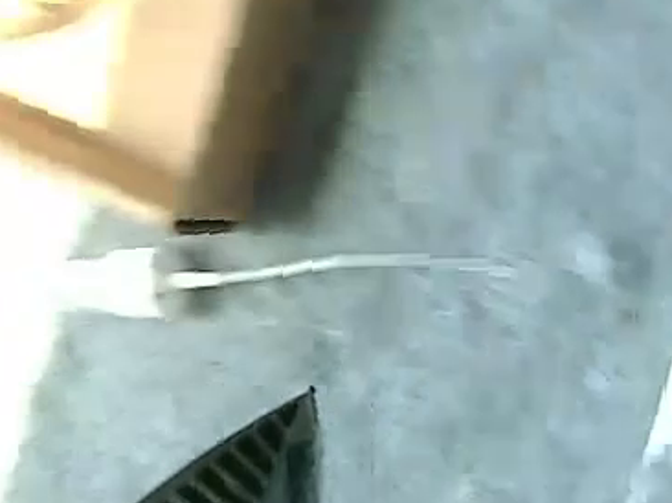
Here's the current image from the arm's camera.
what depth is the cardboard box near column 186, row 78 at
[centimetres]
around 26.1 centimetres
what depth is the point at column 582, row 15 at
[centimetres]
around 22.0 centimetres
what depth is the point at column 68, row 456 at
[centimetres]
around 29.0 centimetres
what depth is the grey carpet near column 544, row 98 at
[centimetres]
around 22.6 centimetres
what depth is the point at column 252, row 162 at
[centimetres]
around 25.0 centimetres
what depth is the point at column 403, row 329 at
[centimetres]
around 24.6 centimetres
